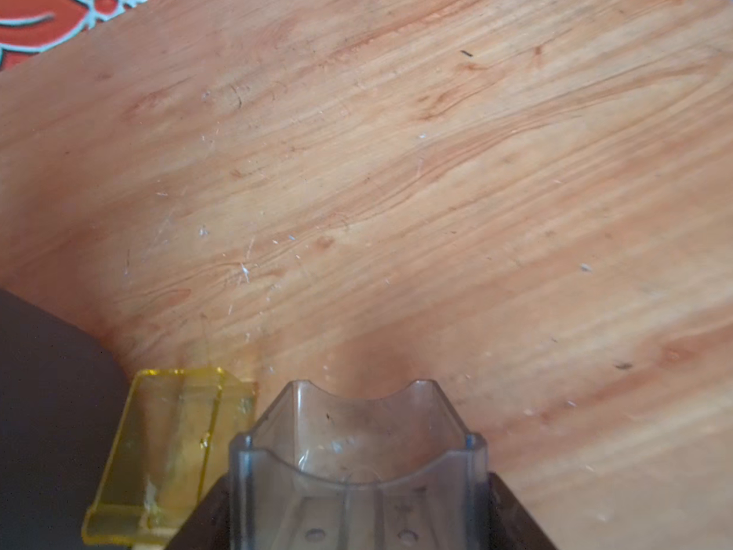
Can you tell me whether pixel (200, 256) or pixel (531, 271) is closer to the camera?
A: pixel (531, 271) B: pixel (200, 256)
A
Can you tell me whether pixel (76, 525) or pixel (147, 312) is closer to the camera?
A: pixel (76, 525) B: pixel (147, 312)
A
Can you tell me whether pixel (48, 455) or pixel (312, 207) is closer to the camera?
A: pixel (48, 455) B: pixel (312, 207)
A
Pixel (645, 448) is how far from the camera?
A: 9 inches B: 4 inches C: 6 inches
C
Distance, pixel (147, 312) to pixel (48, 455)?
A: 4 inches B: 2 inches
A
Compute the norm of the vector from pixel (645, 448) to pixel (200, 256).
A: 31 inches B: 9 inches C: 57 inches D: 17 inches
B
